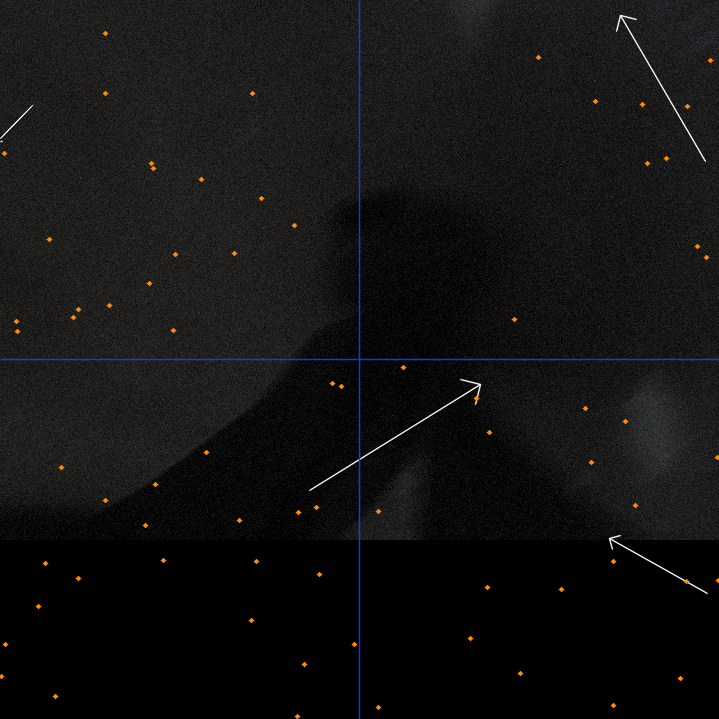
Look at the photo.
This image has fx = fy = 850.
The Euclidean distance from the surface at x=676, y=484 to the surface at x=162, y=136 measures 11.0 centimetres.
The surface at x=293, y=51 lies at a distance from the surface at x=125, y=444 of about 9.3 centimetres.
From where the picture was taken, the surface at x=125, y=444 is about 18.5 centimetres away.
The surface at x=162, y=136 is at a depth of 15.5 centimetres.
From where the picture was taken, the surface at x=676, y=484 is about 14.9 centimetres away.
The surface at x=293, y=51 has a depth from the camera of 14.1 centimetres.
